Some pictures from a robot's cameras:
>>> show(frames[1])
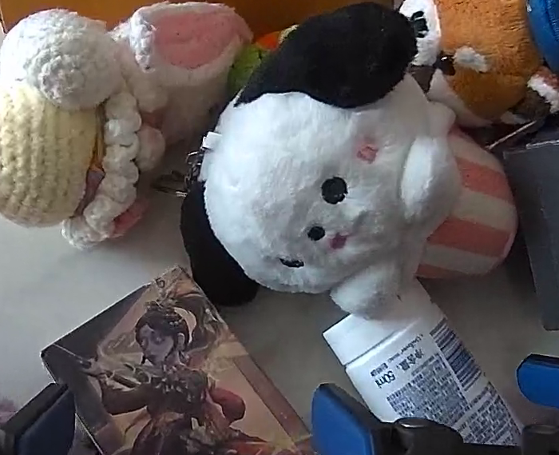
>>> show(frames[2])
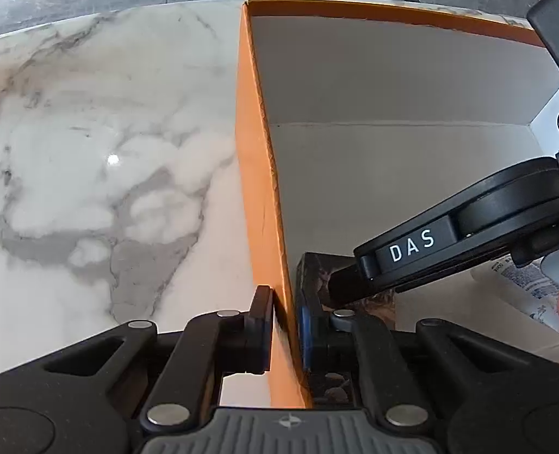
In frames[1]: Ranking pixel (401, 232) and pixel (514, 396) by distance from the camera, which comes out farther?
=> pixel (514, 396)
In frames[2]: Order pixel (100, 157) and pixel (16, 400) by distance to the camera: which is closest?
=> pixel (16, 400)
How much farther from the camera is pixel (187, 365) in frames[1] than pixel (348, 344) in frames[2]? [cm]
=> 7.3 centimeters
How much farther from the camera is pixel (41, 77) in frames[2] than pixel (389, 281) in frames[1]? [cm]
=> 12.3 centimeters
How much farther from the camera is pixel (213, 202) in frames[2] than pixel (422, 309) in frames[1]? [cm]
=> 7.4 centimeters
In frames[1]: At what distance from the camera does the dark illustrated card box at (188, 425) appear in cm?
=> ~16.6 centimeters
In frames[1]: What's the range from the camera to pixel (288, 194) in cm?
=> ~15.9 centimeters
